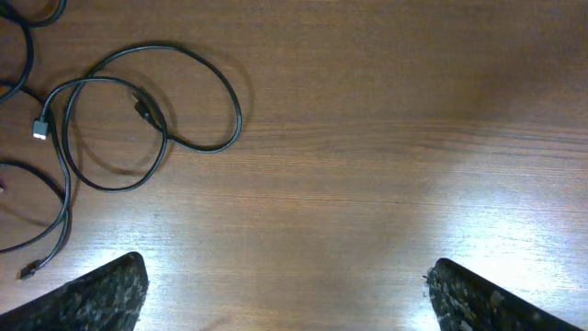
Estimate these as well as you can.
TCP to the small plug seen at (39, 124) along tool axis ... 27.3 centimeters.
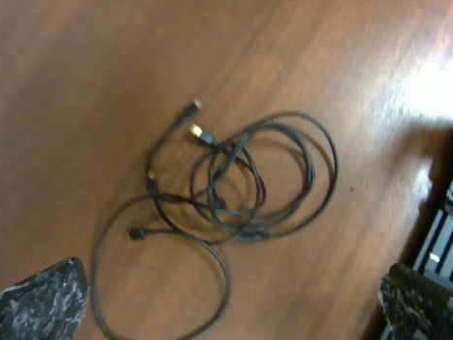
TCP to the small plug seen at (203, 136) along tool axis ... 33.7 centimeters.
